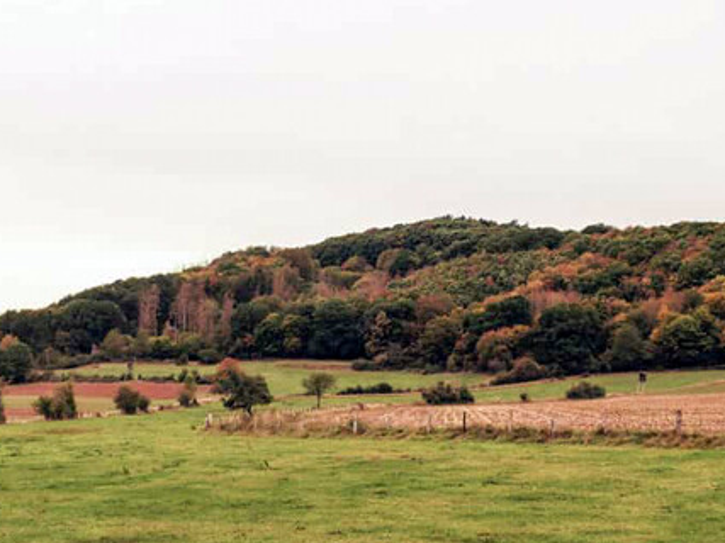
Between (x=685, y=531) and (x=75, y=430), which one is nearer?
(x=685, y=531)

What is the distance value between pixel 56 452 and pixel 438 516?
3156 centimetres

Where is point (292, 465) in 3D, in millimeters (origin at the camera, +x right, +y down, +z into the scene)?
(-3213, 8943, 40871)

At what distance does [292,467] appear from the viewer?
40.1 metres

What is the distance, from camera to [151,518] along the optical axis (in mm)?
25855

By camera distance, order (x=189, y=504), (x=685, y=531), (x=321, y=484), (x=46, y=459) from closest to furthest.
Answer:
1. (x=685, y=531)
2. (x=189, y=504)
3. (x=321, y=484)
4. (x=46, y=459)

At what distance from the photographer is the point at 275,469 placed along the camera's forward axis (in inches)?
1552

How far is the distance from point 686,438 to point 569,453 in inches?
251

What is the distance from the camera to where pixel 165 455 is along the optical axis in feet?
154

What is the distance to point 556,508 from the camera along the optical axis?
26.4 meters

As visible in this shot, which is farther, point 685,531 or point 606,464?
point 606,464

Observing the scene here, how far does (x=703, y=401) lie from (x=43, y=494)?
6434 cm

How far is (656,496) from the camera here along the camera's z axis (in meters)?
28.4

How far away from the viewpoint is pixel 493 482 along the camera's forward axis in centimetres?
3305

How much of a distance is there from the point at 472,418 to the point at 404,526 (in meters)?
41.1

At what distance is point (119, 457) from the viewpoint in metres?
46.1

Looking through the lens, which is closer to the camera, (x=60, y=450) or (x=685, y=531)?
(x=685, y=531)

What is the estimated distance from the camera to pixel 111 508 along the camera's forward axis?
27.8 m

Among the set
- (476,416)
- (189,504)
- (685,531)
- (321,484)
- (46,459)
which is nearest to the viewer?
(685,531)

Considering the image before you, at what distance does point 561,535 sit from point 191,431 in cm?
4939

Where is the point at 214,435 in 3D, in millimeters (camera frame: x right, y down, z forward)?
(-10674, 11838, 64008)

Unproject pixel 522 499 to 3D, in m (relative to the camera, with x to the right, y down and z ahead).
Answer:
(5.05, 7.26, 28.42)

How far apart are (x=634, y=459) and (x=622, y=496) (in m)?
11.9
